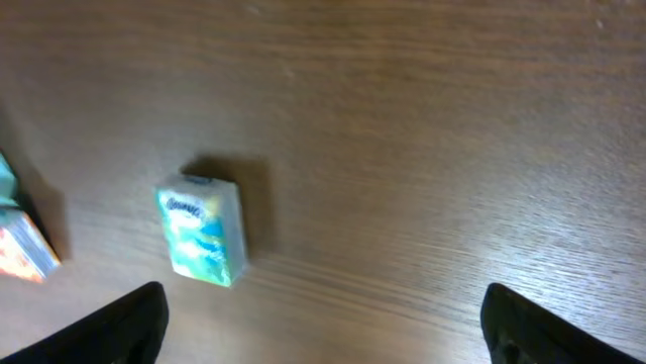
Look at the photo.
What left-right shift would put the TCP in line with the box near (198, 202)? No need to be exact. left 78 millimeters
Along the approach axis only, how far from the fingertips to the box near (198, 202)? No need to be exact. 111 millimeters
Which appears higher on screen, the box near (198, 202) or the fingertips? the box near (198, 202)
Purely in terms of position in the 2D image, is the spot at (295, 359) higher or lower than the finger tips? lower
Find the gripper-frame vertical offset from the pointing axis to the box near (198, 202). down 28 millimeters
